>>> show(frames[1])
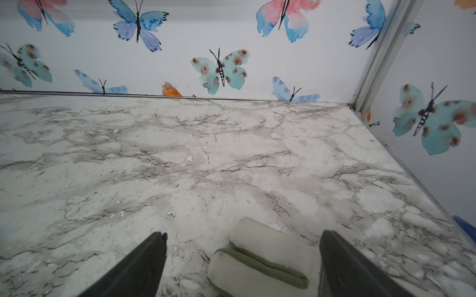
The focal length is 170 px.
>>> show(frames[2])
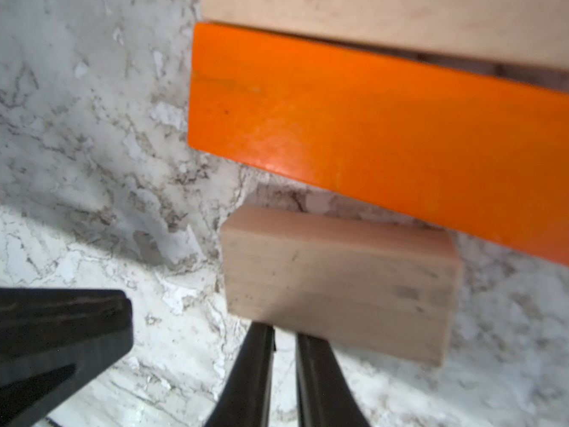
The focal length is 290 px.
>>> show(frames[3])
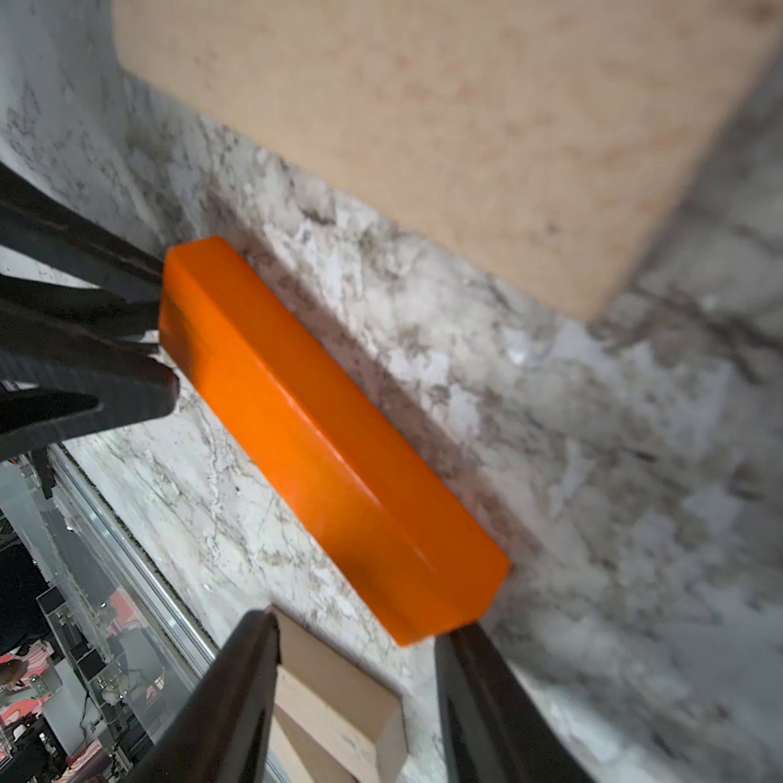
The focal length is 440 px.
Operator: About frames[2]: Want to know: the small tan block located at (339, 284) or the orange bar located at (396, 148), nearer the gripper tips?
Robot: the small tan block
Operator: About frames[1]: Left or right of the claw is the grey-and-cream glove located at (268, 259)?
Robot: right
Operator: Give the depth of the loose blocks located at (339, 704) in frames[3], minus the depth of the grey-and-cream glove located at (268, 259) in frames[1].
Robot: -2.8 cm
